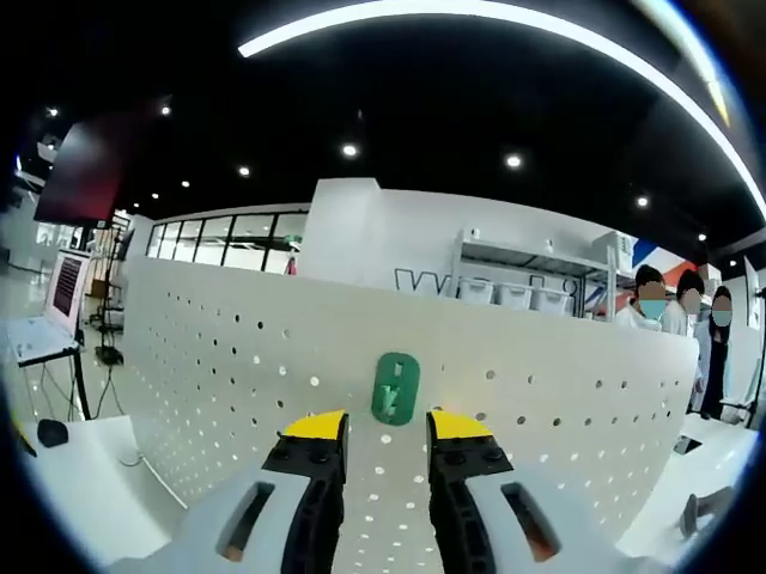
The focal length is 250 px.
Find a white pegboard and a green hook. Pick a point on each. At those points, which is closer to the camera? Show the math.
White pegboard: pixel (216, 347), depth ≈ 17.5 cm
Green hook: pixel (395, 388), depth ≈ 13.9 cm
Compare the depths: 13.9 < 17.5
Closer to the camera: green hook
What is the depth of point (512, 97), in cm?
145.3
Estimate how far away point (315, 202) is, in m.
2.71
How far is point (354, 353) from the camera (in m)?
0.15
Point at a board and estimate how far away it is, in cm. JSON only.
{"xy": [551, 371], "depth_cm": 12.1}
